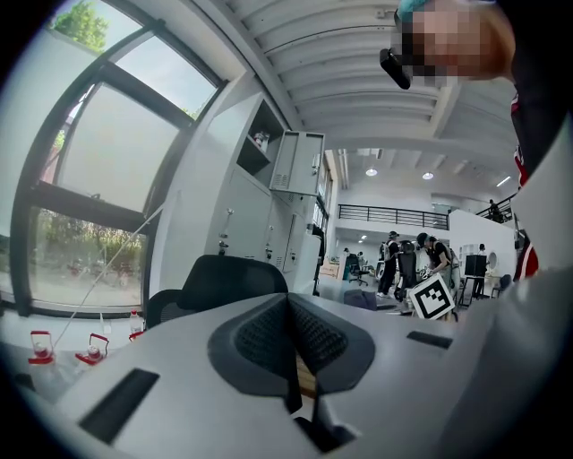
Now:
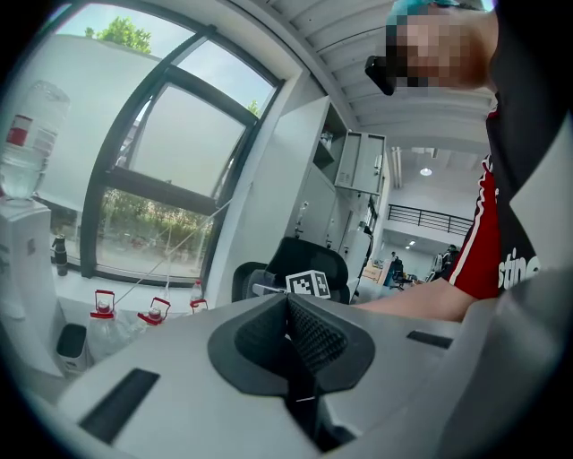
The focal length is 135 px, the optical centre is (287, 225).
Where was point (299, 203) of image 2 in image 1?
[220, 211]
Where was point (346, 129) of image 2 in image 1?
[282, 129]
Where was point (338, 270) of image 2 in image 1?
[275, 282]
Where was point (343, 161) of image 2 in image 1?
[278, 162]
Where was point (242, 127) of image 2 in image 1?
[175, 130]
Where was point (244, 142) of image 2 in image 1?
[177, 147]
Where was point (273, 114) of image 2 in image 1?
[209, 115]
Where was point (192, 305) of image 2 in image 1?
[131, 338]
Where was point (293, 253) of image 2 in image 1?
[210, 275]
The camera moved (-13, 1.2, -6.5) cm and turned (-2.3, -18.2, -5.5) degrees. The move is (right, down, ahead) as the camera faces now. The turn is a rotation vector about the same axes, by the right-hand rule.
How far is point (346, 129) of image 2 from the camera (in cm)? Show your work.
Same point in image 1: (282, 129)
Lens distortion: too large to triangulate
Depth ≈ 77.2 cm
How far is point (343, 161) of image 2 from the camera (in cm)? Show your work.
Same point in image 1: (278, 162)
Lens distortion: too large to triangulate
Depth ≈ 78.0 cm
